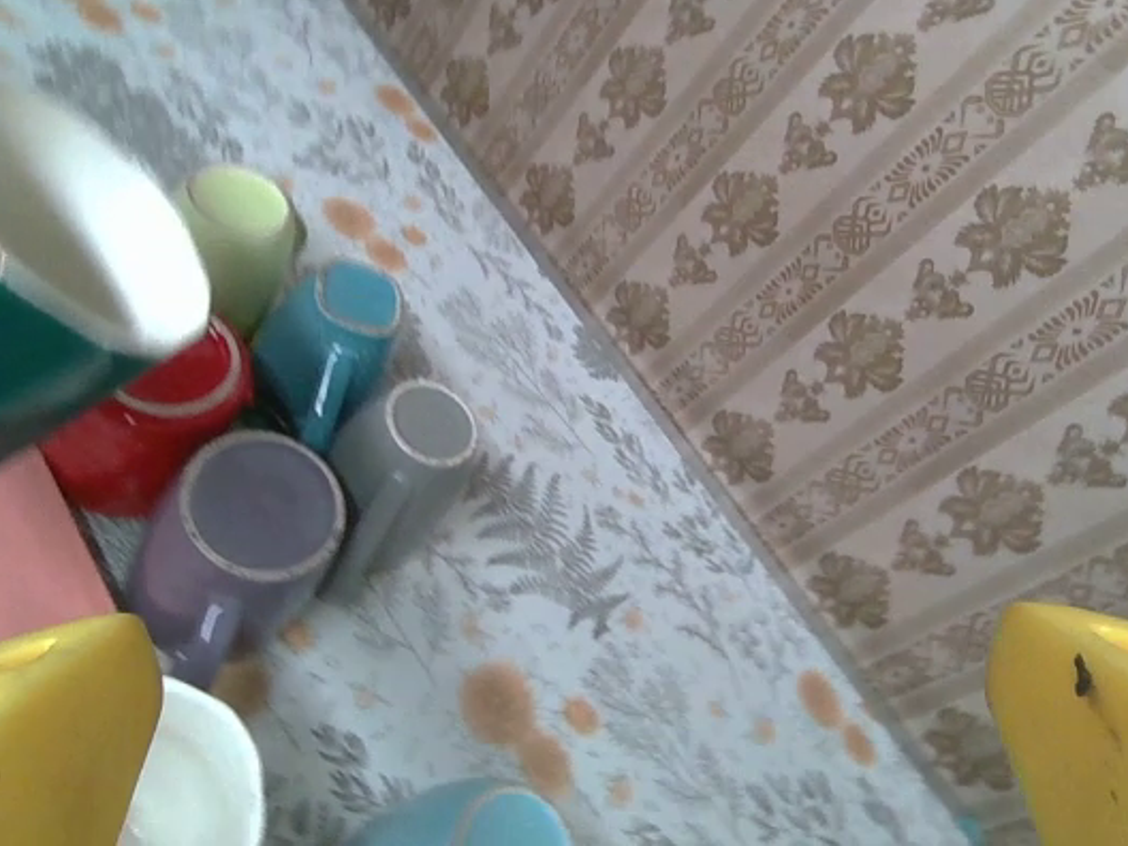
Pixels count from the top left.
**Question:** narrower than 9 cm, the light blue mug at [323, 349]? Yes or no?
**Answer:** yes

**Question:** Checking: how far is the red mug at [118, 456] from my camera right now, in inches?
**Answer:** about 14.9 in

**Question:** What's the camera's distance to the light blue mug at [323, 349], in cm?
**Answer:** about 44.2 cm

